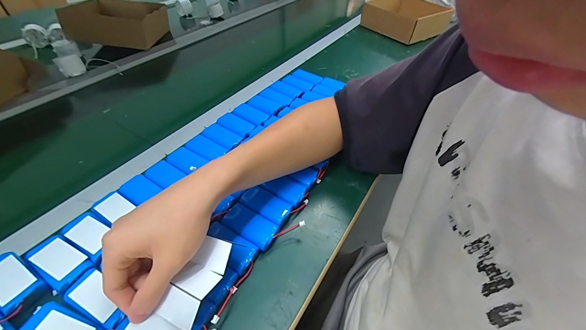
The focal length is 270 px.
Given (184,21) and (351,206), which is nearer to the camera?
(351,206)

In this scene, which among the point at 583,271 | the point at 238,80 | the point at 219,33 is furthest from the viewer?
the point at 238,80

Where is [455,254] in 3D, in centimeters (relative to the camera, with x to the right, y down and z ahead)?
(14.6, 8.0, 23.9)

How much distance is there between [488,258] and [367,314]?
230 millimetres

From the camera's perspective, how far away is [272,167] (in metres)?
0.311

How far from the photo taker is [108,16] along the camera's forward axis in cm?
68.7

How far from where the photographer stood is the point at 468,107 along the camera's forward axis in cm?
25.0

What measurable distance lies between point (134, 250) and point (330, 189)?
257 mm

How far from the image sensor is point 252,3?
3.498 ft

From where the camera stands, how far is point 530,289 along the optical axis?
0.172m

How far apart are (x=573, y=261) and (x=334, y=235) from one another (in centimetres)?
22.6

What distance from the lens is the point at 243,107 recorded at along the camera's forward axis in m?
0.505

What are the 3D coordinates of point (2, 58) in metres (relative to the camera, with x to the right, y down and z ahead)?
(-0.532, -0.195, 0.489)

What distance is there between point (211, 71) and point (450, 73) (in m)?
0.787

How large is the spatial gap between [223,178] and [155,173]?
0.612 feet

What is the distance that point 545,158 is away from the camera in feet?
0.550

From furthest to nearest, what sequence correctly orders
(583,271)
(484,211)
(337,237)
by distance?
(337,237), (484,211), (583,271)

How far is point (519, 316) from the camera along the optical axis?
0.174 m

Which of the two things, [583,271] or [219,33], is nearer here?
[583,271]

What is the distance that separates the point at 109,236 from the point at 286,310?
0.186m

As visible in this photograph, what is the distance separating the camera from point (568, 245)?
14.9 cm

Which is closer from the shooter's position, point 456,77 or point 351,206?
point 456,77

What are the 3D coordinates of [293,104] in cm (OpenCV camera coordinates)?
(0.1, -11.8, 51.7)
